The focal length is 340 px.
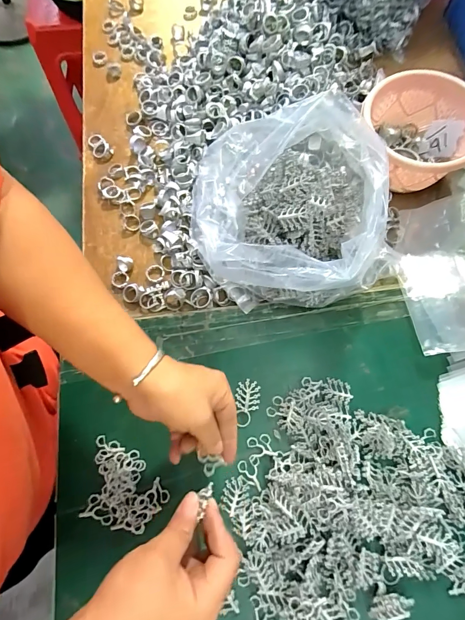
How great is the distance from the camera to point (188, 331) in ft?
1.392

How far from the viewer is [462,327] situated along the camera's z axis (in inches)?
15.51

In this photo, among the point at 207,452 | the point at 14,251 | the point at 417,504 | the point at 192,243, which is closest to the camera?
the point at 14,251

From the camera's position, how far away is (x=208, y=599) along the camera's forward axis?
226 millimetres

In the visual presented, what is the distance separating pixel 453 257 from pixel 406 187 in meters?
0.111

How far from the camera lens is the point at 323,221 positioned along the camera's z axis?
363 mm

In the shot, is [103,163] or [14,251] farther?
[103,163]

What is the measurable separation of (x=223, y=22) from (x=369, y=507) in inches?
26.76

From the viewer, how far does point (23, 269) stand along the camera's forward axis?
0.252 meters

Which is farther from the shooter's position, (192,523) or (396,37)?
(396,37)

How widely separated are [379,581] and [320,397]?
18.3cm

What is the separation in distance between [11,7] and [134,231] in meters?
2.035

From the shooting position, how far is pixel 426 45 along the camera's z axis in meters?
0.547

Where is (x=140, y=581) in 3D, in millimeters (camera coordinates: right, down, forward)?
(-61, 179, 226)

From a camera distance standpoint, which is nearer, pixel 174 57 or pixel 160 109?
pixel 160 109

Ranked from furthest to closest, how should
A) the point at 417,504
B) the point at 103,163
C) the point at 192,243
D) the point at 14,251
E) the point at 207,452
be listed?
the point at 103,163 → the point at 192,243 → the point at 417,504 → the point at 207,452 → the point at 14,251

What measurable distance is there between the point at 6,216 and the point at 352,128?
303 mm

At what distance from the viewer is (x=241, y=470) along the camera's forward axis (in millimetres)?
377

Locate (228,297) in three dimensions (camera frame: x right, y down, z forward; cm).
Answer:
(-0.5, -1.6, 43.7)

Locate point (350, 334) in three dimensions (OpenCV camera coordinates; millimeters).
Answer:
(142, 30, 414)

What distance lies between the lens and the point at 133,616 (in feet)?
0.709

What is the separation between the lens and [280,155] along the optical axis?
35.1cm

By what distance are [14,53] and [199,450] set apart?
2154 mm
